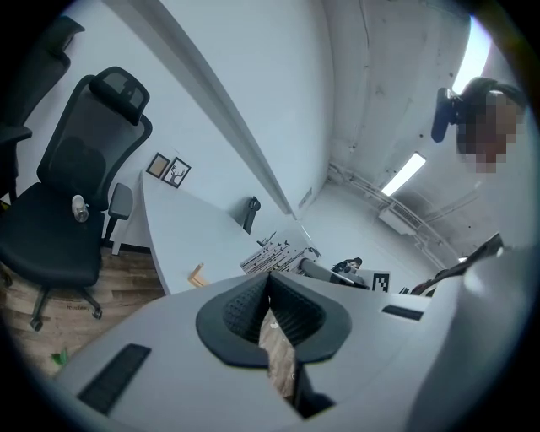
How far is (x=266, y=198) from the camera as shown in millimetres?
1967

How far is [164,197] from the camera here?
0.580 meters

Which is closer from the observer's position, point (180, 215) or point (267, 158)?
point (180, 215)

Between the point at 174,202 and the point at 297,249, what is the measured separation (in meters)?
0.741

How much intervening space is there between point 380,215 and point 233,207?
3.491 m

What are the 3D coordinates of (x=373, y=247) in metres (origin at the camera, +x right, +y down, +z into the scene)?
(2.673, 0.874, 2.657)

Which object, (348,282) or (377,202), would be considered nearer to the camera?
(348,282)

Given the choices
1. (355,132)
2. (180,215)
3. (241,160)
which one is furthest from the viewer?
(355,132)

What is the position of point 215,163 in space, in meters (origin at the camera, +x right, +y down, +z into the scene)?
(-0.457, -0.435, 1.015)

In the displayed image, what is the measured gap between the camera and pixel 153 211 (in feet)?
1.371

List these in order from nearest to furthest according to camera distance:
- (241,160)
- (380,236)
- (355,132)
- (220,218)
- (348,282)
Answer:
(348,282) → (220,218) → (241,160) → (355,132) → (380,236)

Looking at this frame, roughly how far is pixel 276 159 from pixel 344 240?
108.87 inches

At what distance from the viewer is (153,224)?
0.365m

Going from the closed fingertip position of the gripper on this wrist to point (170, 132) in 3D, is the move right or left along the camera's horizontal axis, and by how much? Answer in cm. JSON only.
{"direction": "left", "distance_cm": 63.2}

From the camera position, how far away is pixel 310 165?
2138 millimetres

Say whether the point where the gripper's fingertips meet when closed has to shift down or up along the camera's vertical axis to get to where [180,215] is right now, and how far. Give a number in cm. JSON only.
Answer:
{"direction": "up", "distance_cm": 4.2}

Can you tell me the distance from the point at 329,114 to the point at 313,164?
0.905 meters

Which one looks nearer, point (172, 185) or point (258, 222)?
point (172, 185)

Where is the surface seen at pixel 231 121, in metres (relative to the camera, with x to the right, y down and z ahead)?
(-0.295, -0.741, 0.869)

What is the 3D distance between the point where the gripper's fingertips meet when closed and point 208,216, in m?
0.907

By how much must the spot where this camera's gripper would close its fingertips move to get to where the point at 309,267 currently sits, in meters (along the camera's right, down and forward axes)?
(0.067, 0.047, 0.107)

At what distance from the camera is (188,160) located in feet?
2.709

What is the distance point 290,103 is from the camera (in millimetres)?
991

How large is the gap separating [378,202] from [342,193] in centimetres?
98.5

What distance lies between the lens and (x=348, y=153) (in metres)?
2.141

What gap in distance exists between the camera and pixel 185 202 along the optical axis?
757 millimetres

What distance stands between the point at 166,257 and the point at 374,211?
4.077m
